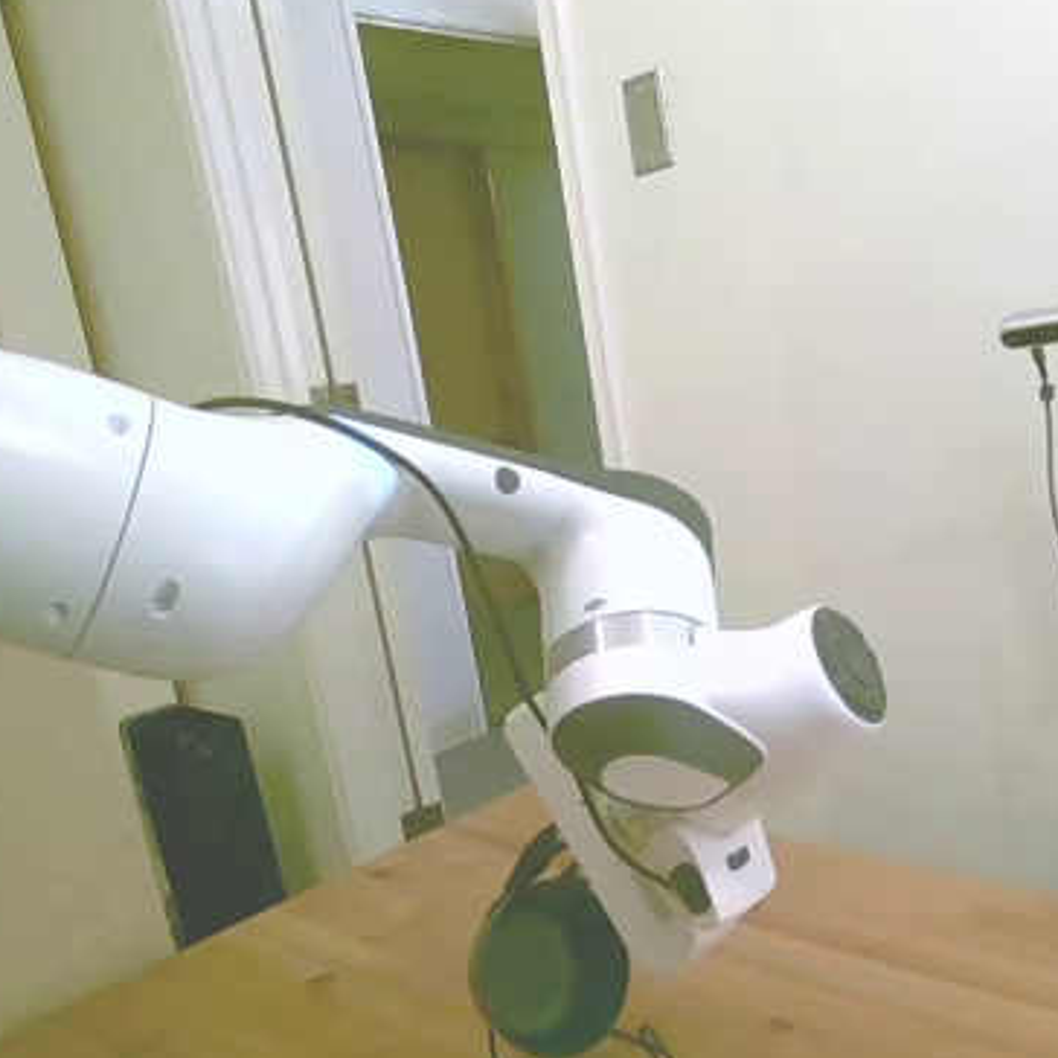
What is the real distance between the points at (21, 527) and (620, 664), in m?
0.256
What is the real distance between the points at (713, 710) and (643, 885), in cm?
19.6
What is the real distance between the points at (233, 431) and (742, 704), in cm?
26.2
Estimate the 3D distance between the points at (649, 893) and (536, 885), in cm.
10.7
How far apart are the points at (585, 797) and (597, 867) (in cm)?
4.7
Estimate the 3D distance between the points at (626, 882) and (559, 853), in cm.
6.4
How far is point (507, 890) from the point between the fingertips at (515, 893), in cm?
1.5
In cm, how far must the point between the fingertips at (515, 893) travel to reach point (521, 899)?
2.2
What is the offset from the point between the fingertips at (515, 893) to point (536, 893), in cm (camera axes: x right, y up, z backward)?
1.9, 0.7, 3.2
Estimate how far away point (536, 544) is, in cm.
61.3
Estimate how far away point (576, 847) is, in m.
0.743
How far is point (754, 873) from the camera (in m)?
0.698
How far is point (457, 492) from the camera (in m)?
0.559
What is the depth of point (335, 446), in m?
0.493
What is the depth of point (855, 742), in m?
0.604
